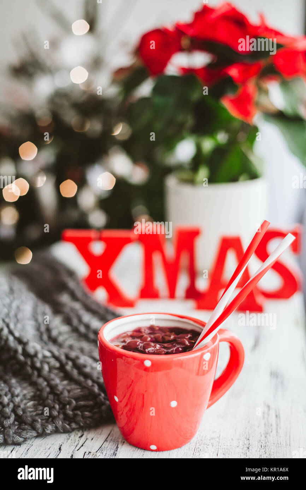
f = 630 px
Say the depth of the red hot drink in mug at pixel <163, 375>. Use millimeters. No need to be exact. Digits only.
452
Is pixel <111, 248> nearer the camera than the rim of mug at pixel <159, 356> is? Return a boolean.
false
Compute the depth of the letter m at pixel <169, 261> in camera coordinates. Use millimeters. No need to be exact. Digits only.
723
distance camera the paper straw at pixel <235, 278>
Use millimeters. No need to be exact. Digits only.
467
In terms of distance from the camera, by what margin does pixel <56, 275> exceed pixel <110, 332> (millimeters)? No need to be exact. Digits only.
279
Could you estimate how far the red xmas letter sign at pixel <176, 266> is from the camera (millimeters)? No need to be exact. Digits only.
723
